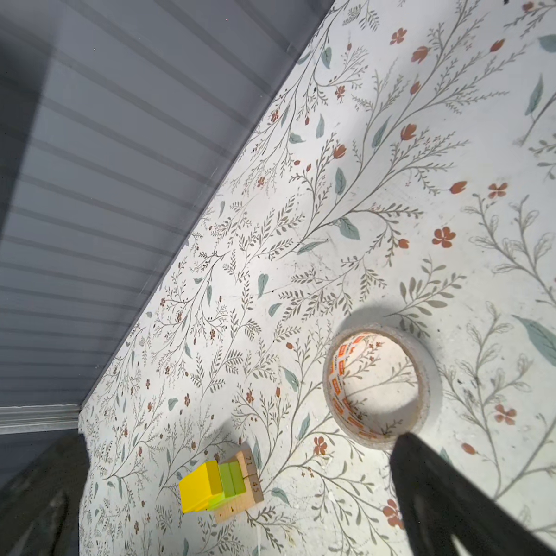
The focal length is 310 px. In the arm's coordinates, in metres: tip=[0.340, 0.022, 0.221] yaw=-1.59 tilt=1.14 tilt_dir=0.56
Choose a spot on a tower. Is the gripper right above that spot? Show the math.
Tower: at (220, 485)
Going straight down, the gripper lands at: (461, 425)
Gap right in the image ≈ -0.223 m
Gap up in the image ≈ -0.059 m
Image right, in the arm's axes = (cos(yaw), sin(yaw)) = (cos(-1.59), sin(-1.59)) = (-0.019, -1.000)
Image up, in the arm's axes = (-sin(yaw), cos(yaw)) = (1.000, -0.019)
Move = gap right · image right + gap up · image up = -0.223 · (-0.019, -1.000) + (-0.059) · (1.000, -0.019) = (-0.055, 0.224) m
Goal = tip + move = (0.340, 0.022) + (-0.055, 0.224) = (0.285, 0.246) m
Distance to move = √((-0.055)² + 0.224²) = 0.231 m
Lined up (within 0.02 m)? 0.231 ≥ 0.02, so no
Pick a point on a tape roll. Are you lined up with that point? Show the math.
Tape roll: at (379, 385)
Going straight down, the gripper lands at: (461, 425)
Gap right in the image ≈ -0.056 m
Gap up in the image ≈ 0.028 m
Image right, in the arm's axes = (cos(yaw), sin(yaw)) = (cos(-1.59), sin(-1.59)) = (-0.019, -1.000)
Image up, in the arm's axes = (-sin(yaw), cos(yaw)) = (1.000, -0.019)
Move = gap right · image right + gap up · image up = -0.056 · (-0.019, -1.000) + 0.028 · (1.000, -0.019) = (0.029, 0.055) m
Goal = tip + move = (0.340, 0.022) + (0.029, 0.055) = (0.369, 0.077) m
Distance to move = √(0.029² + 0.055²) = 0.062 m
Lined up (within 0.02 m)? 0.062 ≥ 0.02, so no
